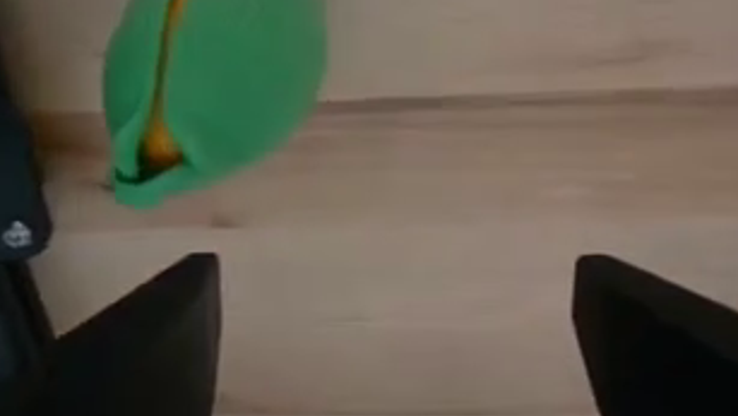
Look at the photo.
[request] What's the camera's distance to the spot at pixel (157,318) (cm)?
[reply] The spot at pixel (157,318) is at a depth of 8.3 centimeters.
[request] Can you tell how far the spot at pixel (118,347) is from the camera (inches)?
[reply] The spot at pixel (118,347) lies at roughly 3.0 inches from the camera.
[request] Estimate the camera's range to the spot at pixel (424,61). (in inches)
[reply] Seen from the camera, the spot at pixel (424,61) lies at a depth of 9.1 inches.
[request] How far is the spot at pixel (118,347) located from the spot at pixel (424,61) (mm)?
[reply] The Euclidean distance from the spot at pixel (118,347) to the spot at pixel (424,61) measures 171 millimeters.
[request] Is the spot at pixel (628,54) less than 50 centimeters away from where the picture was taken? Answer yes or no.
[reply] Yes.
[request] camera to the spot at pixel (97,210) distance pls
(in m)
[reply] The distance from the camera to the spot at pixel (97,210) is 0.267 meters.
